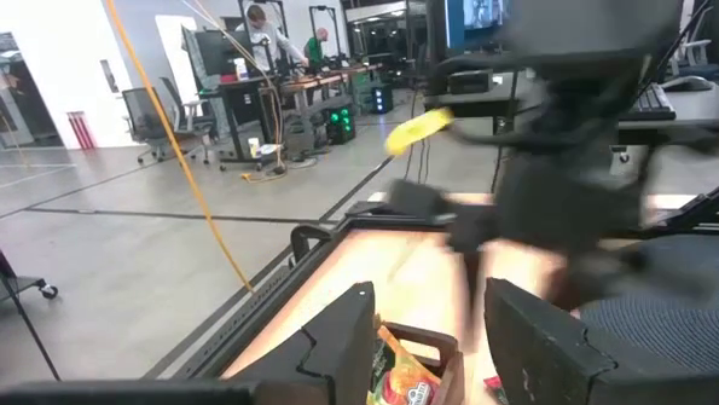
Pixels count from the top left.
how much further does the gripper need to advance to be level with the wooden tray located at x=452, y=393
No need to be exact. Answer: 16 centimeters
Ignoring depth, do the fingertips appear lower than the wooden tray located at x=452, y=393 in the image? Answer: No
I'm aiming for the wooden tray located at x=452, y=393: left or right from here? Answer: Right
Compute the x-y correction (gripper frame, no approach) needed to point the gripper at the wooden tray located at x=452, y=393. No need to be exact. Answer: 4 centimeters to the right; 19 centimeters down
